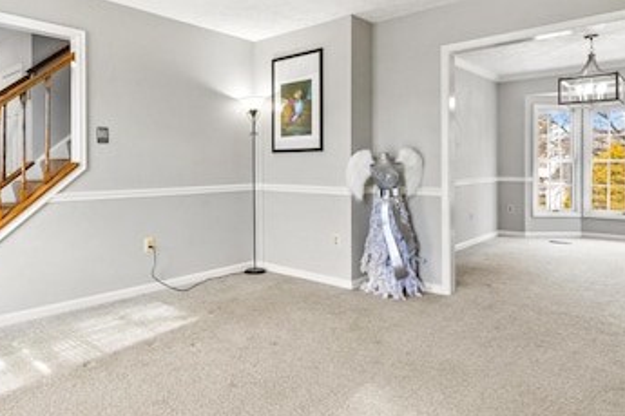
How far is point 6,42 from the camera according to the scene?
4.37 metres

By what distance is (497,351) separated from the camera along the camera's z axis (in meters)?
2.81

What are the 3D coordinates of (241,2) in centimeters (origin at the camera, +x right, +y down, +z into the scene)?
(-58, -167, 354)

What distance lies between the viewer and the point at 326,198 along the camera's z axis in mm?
4265

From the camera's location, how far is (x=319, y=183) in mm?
4308

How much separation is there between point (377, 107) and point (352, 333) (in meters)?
2.13

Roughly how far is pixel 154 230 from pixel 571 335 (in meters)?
3.19

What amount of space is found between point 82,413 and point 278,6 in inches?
122

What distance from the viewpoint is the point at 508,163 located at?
718 centimetres

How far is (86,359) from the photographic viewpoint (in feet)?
8.62

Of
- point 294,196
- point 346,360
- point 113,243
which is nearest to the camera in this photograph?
point 346,360

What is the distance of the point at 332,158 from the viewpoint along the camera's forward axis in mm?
4198

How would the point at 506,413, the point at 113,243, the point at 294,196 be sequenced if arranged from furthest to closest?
the point at 294,196 > the point at 113,243 > the point at 506,413

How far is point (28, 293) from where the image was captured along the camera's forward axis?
10.5 ft

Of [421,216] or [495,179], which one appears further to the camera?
[495,179]

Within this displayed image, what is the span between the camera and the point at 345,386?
2.37 meters

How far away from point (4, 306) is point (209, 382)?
1742mm

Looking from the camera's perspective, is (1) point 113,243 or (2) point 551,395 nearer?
(2) point 551,395

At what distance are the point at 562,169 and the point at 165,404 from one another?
6.81 m

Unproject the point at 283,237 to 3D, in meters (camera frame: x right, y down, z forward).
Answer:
(-0.31, 0.28, 4.64)

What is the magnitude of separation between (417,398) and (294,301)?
162 centimetres

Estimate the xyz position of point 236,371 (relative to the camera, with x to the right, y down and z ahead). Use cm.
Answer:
(-41, 85, 250)

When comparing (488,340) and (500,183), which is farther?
(500,183)
